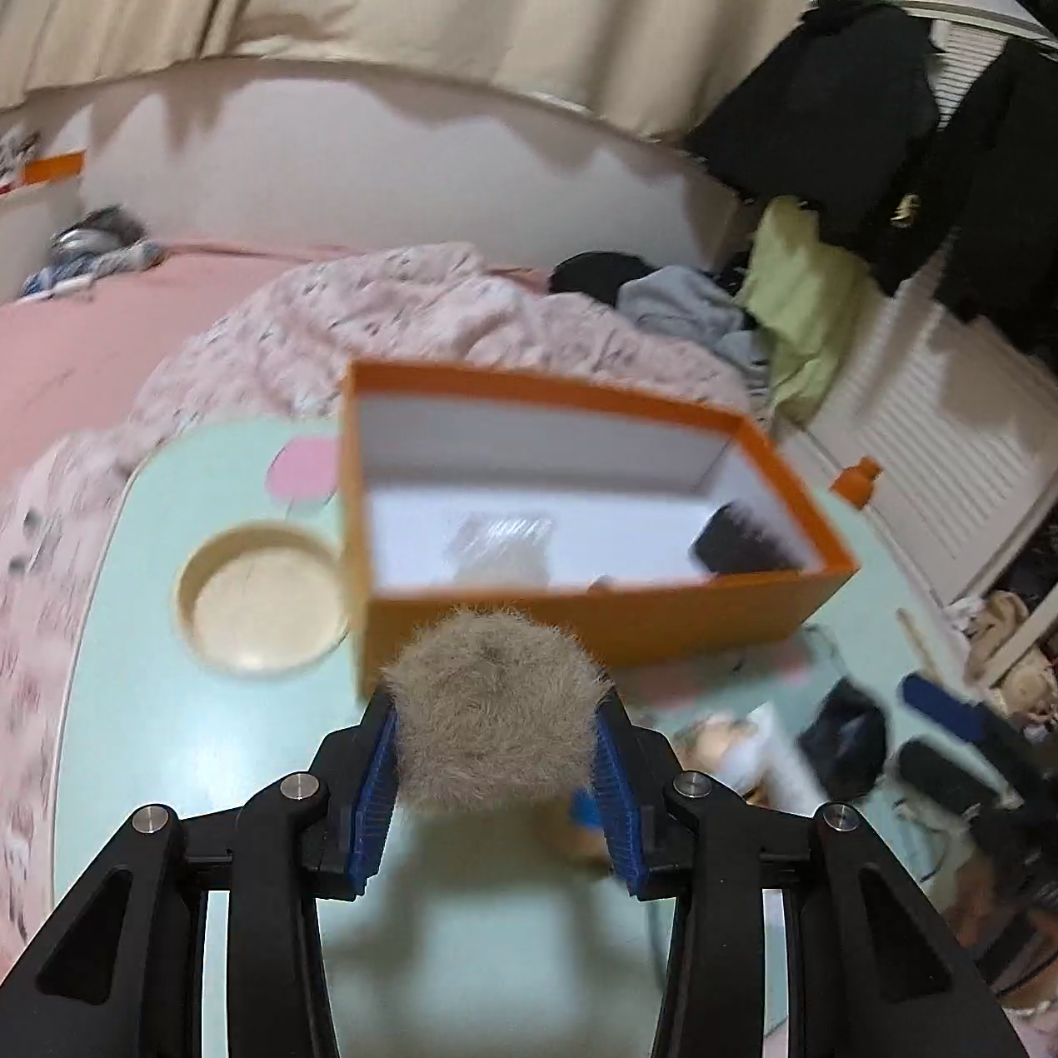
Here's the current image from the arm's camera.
gripper aperture needed for the fur ball (centimetres)? Return JSON.
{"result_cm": 4.1}
Of the orange box @ (629, 471) and the fur ball, which is a longer way from the camera? Return JSON.
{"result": "orange box"}
If you measured straight from the fur ball @ (495, 697) to the orange box @ (629, 471) with a ruler, what would you get (centimetres)? Return JSON.
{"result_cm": 22.6}
